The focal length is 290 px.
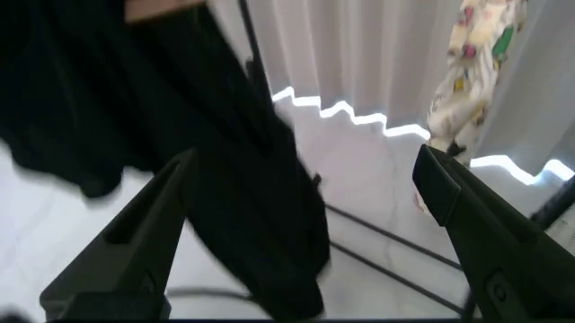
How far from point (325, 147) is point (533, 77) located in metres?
0.856

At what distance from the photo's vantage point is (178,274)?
3.949 feet

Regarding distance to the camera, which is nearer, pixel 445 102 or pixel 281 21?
pixel 445 102

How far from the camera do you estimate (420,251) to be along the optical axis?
1.088 meters

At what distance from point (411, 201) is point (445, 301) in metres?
0.399

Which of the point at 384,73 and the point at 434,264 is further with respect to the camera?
the point at 384,73

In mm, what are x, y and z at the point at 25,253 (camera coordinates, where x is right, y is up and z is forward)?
(-1276, -459, 1418)

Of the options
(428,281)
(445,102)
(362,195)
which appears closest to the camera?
(445,102)

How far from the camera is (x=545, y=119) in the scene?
1.040m

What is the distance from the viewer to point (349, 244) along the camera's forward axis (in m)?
1.157

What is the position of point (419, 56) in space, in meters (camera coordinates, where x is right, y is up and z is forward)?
(0.560, 0.432, 1.192)

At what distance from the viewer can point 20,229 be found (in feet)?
4.975

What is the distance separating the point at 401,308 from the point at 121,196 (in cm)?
137.0

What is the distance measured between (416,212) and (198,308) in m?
0.948

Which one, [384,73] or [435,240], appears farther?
[384,73]

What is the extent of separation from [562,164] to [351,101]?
933 mm

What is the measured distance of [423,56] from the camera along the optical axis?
1.183 metres

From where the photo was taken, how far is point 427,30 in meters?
1.095

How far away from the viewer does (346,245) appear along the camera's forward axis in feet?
3.795

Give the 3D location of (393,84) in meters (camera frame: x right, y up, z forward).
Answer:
(0.512, 0.356, 1.345)

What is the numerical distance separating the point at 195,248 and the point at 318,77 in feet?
3.446

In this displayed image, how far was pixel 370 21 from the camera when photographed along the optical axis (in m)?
1.195

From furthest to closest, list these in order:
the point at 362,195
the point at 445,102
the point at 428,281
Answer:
the point at 362,195, the point at 428,281, the point at 445,102
